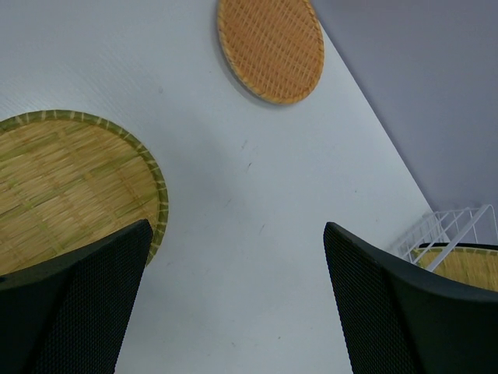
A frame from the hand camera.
Is 19 cm more than the distance from the fingertips to the woven plate near <272, 39>?
a. Yes
b. No
=> b
